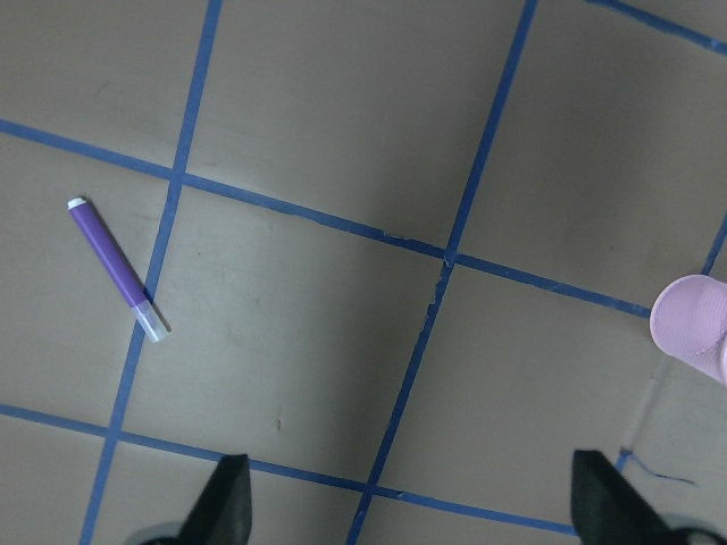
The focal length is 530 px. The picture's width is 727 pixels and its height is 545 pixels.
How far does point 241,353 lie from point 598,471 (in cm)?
37.8

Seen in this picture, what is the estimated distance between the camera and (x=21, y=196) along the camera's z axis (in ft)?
1.39

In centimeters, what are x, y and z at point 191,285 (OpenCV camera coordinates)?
(-15.0, 0.9, 45.2)

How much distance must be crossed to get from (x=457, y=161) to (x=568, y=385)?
242 mm

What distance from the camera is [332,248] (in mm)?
457

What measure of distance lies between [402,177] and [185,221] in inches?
7.33

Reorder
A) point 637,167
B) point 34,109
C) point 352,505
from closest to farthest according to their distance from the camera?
point 34,109
point 637,167
point 352,505

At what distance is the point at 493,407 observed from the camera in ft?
1.66

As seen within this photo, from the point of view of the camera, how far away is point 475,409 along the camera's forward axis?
0.50 m

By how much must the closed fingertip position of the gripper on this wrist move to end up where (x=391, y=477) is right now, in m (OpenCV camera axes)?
(0.011, 0.139, 0.349)

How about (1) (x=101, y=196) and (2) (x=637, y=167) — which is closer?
(1) (x=101, y=196)

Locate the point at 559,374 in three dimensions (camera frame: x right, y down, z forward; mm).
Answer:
(185, 95, 504)

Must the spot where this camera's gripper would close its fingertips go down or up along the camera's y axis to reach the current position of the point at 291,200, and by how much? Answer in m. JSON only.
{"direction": "up", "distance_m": 0.120}

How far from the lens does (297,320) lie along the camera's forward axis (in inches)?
18.39

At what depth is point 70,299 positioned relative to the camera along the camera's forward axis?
44.4cm

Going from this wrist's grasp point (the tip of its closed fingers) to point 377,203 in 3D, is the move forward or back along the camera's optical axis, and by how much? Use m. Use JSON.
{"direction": "forward", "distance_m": 0.292}

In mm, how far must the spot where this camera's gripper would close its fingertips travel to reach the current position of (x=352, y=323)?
314

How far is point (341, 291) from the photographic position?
0.47 m

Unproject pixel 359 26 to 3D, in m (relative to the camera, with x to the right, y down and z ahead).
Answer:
(-0.006, -0.199, 0.422)

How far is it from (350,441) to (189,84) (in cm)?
34.2

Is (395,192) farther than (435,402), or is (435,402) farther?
(435,402)

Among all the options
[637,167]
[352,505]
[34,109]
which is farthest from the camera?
[352,505]

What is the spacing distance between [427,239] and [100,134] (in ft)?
0.92

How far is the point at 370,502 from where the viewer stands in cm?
51.3

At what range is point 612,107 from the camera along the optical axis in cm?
45.6

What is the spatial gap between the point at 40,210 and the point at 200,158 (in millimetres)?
136

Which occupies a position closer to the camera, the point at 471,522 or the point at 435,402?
the point at 435,402
